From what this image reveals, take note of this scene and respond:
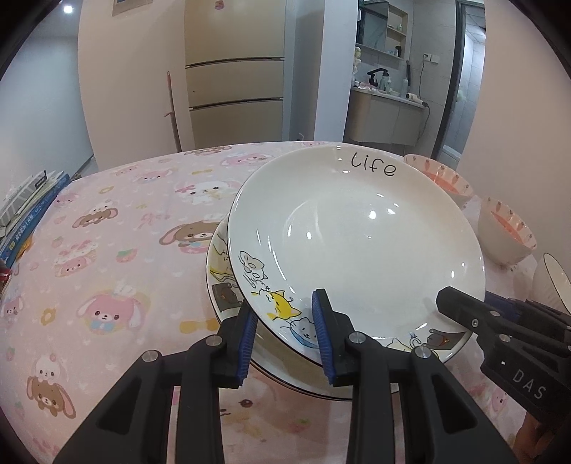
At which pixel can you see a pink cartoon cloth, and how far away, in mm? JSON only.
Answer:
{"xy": [107, 250], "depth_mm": 198}

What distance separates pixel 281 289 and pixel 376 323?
0.07 metres

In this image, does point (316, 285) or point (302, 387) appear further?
point (316, 285)

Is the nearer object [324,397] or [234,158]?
[324,397]

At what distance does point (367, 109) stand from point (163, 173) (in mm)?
1482

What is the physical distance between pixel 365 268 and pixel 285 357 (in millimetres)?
95

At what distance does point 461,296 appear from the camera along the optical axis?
10.2cm

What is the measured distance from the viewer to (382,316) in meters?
0.14

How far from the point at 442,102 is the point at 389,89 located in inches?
21.02

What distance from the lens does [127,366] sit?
0.12 m

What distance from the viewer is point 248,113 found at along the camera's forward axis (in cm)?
105.0

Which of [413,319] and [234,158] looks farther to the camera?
[234,158]

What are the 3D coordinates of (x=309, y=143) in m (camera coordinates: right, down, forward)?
(0.054, -0.212, 0.445)

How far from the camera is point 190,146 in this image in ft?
4.24

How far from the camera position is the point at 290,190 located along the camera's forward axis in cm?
18.2

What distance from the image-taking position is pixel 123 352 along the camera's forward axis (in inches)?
4.81

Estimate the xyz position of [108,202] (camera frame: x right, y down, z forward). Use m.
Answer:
(-0.292, -0.063, 0.271)

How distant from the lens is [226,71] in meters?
0.85
